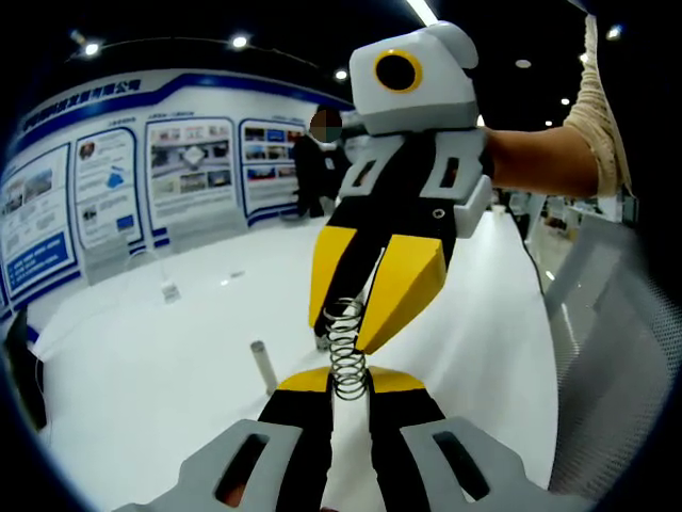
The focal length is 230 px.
Operator: Which is the more distant of the short grey metal pin located at (264, 366) and the spot at pixel (427, 268)?
[a] the spot at pixel (427, 268)
[b] the short grey metal pin located at (264, 366)
Robot: [b]
Operator: does the spot at pixel (368, 171) sit closer to the lens than the spot at pixel (257, 139) does
[a] No
[b] Yes
Robot: [b]
Operator: Checking: how far is the spot at pixel (306, 358) from my camera right now?
[a] 8.7 inches
[b] 4.0 inches
Robot: [a]
Operator: How far is the short grey metal pin located at (264, 366) located from the spot at pixel (306, 358)?
[a] 4.2 inches
[b] 2.7 inches
Robot: [b]
Operator: How far is the spot at pixel (486, 291) from where the picture was taken?
[a] 6.8 inches
[b] 12.5 inches
[c] 42.2 inches
[d] 23.0 inches
Robot: [b]
Operator: Measure how far the spot at pixel (427, 268) and the spot at pixel (257, 139) are from each other.
[a] 375.5 inches
[b] 194.0 inches
[c] 100.3 inches
[d] 726.5 inches
Robot: [c]
Operator: Which of the two, the spot at pixel (199, 371) or the spot at pixel (485, 275), is further from the camera?
[a] the spot at pixel (485, 275)
[b] the spot at pixel (199, 371)
Robot: [a]
